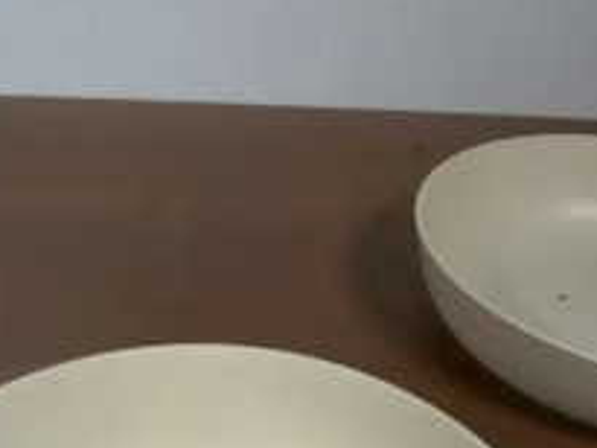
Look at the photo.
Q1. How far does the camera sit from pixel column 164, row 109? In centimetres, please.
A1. 61

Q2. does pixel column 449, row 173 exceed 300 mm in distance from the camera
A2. Yes.

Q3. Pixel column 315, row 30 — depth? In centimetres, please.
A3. 61

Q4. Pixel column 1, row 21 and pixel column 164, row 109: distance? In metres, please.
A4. 0.11

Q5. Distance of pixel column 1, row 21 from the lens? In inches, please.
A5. 23

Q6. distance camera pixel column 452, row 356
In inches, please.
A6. 16

